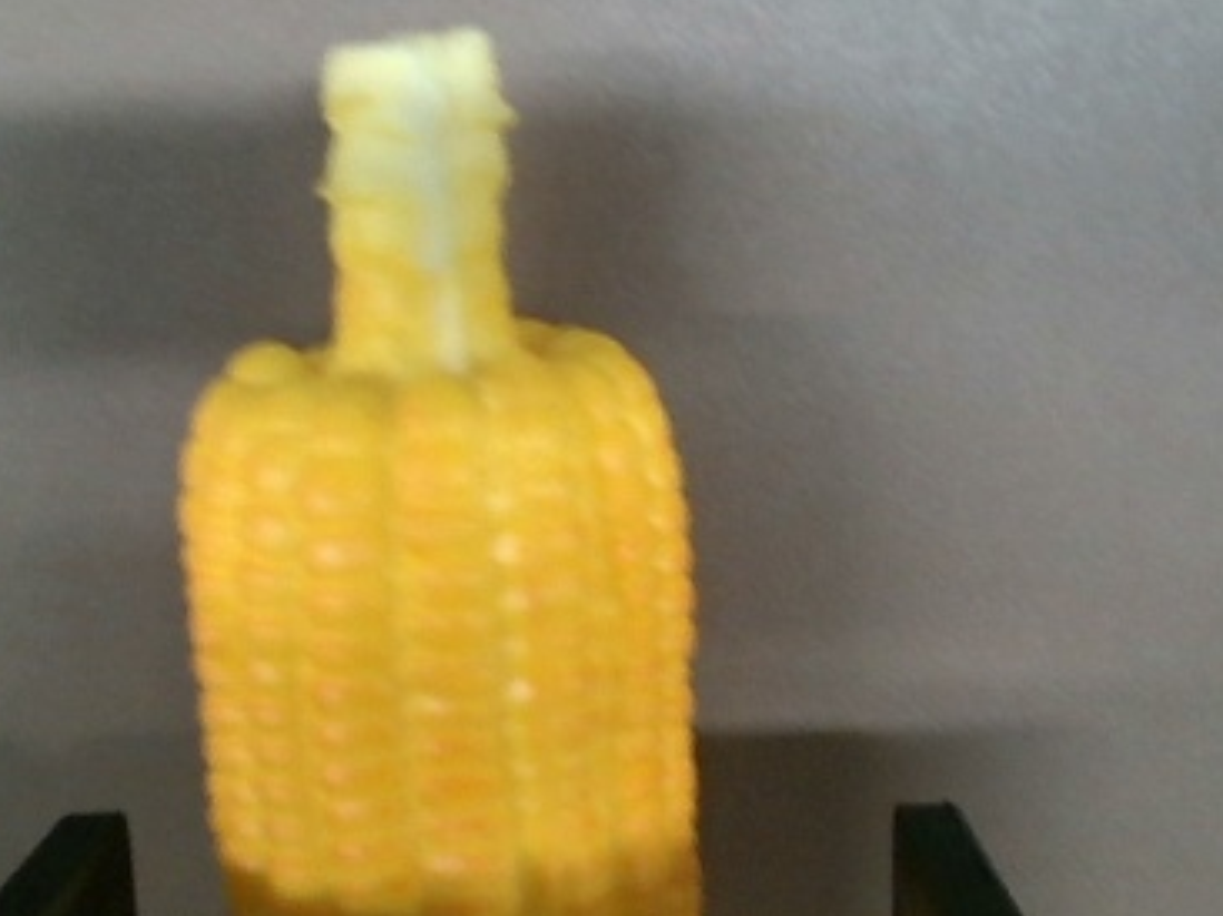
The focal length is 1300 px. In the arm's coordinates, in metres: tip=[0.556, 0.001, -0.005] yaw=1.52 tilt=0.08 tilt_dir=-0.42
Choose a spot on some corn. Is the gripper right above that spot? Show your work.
Corn: pixel (436, 539)
Spot straight below the gripper: (518, 823)
Error right in the picture ≈ -0.004 m
Error up in the picture ≈ 0.050 m
Picture right, in the arm's axes = (cos(yaw), sin(yaw)) = (cos(1.52), sin(1.52)) = (0.051, 0.999)
Picture up, in the arm's axes = (-sin(yaw), cos(yaw)) = (-0.999, 0.051)
Move = error right · picture right + error up · picture up = -0.004 · (0.051, 0.999) + 0.050 · (-0.999, 0.051) = (-0.050, -0.001) m
Goal = tip + move = (0.556, 0.001) + (-0.050, -0.001) = (0.506, 0.000) m
Length of the move = √((-0.050)² + (-0.001)²) = 0.050 m
Lined up (within 0.02 m)? 0.050 ≥ 0.02, so no
